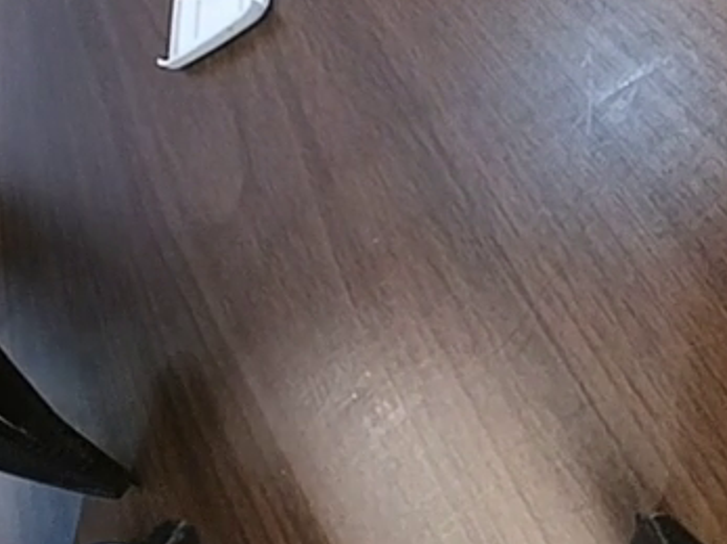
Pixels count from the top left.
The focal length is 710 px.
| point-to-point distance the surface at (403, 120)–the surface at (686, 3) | 7.3 centimetres. |
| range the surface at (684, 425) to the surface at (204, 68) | 18.5 centimetres. |
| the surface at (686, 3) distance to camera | 12.6 centimetres. |
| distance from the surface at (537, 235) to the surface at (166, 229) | 13.0 centimetres. |
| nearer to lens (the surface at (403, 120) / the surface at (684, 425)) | The surface at (684, 425). |
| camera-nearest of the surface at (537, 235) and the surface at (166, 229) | The surface at (537, 235). |
